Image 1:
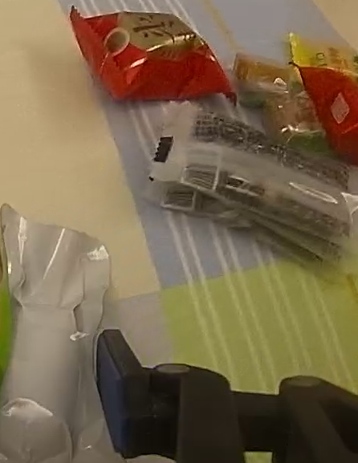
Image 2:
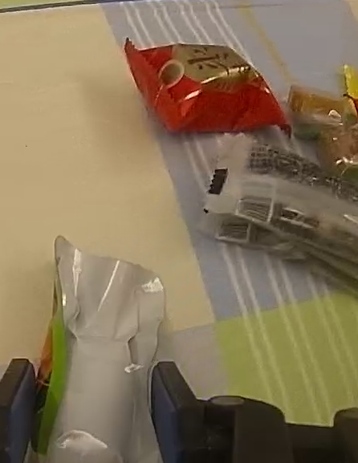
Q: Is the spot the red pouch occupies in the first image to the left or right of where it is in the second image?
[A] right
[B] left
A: B
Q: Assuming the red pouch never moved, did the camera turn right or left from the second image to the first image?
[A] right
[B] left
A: A
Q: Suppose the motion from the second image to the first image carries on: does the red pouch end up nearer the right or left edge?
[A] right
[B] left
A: B
